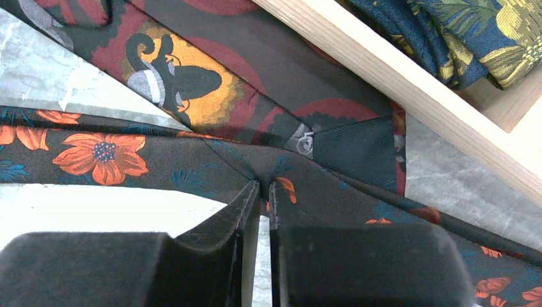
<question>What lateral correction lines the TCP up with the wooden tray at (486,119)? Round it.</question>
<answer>Right: 9 centimeters</answer>
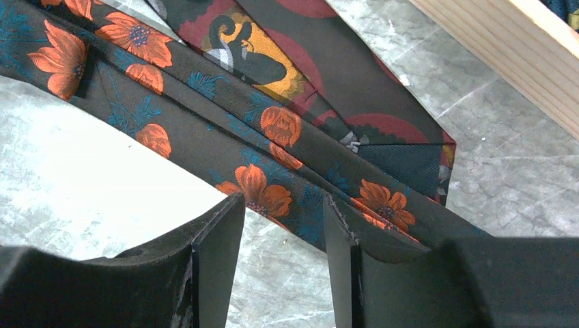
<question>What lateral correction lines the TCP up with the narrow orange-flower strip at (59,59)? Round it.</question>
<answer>Left: 12 centimeters</answer>
